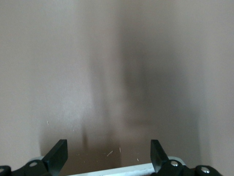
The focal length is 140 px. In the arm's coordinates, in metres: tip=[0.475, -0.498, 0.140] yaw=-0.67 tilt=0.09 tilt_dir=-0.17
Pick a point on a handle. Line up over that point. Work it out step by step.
Handle: at (120, 170)
Going straight down, the gripper lands at: (108, 115)
Offset right in the picture ≈ 0.013 m
Offset up in the picture ≈ -0.042 m
Picture right, in the arm's axes = (cos(yaw), sin(yaw)) = (cos(-0.67), sin(-0.67)) = (0.784, -0.621)
Picture up, in the arm's axes = (-sin(yaw), cos(yaw)) = (0.621, 0.784)
Move = offset right * picture right + offset up * picture up = 0.013 * (0.784, -0.621) + (-0.042) * (0.621, 0.784) = (-0.016, -0.041) m
New position = tip + move = (0.475, -0.498) + (-0.016, -0.041) = (0.459, -0.539) m
Distance to move = sqrt((-0.016)^2 + (-0.041)^2) = 0.044 m
Already lined up (within 0.02 m)? 0.044 >= 0.02, so no
